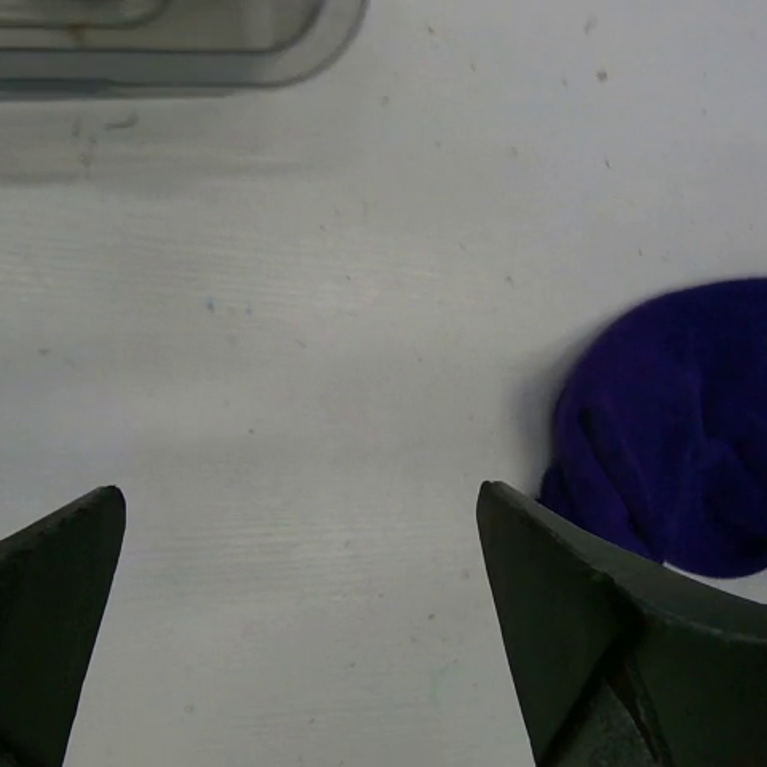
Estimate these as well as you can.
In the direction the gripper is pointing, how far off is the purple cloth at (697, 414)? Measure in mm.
Approximately 136 mm.
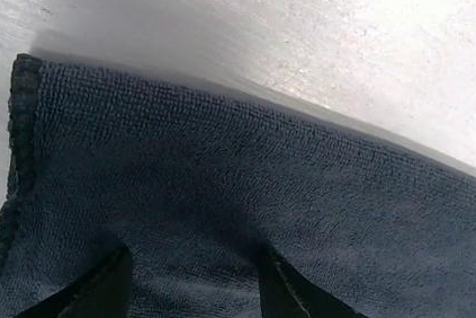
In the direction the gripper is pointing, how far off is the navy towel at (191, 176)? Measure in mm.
Approximately 6 mm.
